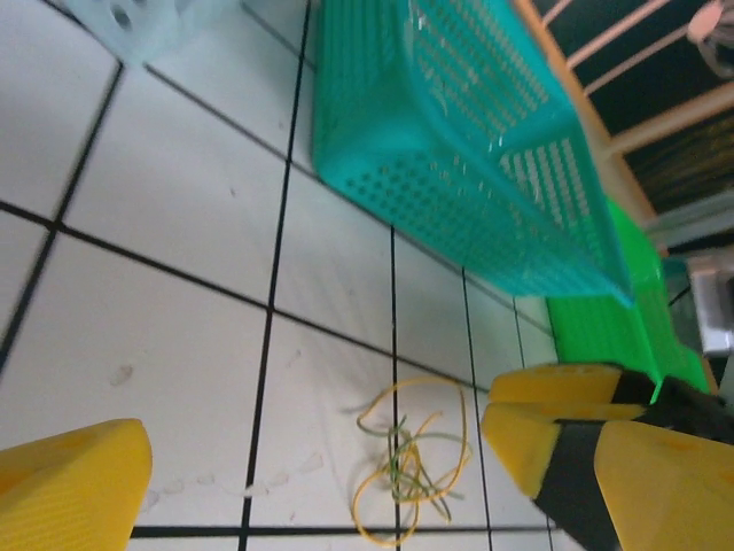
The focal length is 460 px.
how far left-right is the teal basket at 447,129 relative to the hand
Right by 0.036 meters.

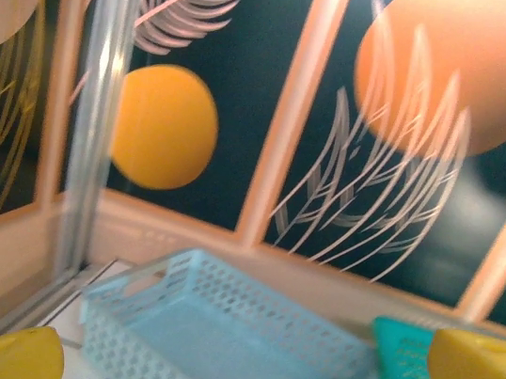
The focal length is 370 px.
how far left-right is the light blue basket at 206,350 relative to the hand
Left by 0.044 meters.

